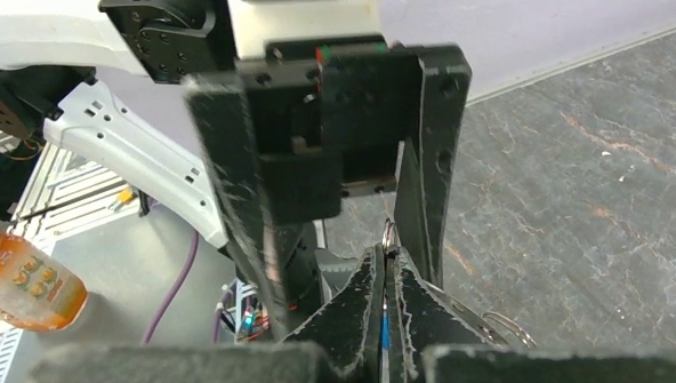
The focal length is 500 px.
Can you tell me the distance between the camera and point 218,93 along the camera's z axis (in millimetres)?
182

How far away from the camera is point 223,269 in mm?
699

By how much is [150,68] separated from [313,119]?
0.16 meters

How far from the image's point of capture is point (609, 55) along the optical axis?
0.71m

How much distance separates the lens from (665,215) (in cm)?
51.2

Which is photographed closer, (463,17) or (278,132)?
(278,132)

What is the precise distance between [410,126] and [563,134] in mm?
509

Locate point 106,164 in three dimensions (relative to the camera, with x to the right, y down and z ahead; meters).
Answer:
(-0.215, -0.025, 0.489)

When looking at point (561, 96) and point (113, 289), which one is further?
point (113, 289)

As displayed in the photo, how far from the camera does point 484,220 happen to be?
23.47 inches

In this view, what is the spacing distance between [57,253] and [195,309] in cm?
33.2

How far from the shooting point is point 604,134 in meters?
0.62

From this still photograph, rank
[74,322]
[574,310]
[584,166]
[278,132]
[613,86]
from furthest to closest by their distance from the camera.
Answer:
[74,322] > [613,86] > [584,166] > [574,310] > [278,132]

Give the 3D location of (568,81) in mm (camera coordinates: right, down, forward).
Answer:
(343, -164, 704)

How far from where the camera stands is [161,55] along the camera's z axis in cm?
30.6

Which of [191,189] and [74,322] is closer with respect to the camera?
[191,189]

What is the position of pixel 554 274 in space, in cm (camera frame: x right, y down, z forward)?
(23.7, 9.1, 51.5)

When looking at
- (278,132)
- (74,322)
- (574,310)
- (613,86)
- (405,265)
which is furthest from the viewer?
(74,322)

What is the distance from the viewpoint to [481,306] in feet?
1.71

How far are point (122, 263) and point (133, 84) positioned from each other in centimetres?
26.8

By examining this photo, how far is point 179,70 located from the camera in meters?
0.31

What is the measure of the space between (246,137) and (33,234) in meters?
0.88

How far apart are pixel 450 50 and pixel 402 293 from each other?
0.13 metres
